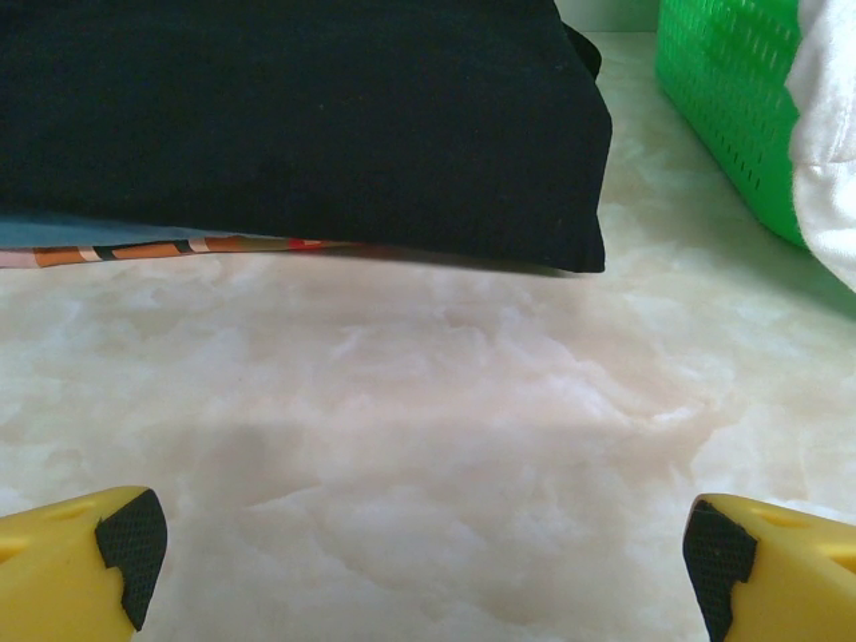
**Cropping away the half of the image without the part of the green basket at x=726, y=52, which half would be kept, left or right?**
right

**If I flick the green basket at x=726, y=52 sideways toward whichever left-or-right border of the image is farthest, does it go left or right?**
left

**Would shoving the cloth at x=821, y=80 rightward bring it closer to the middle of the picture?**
no

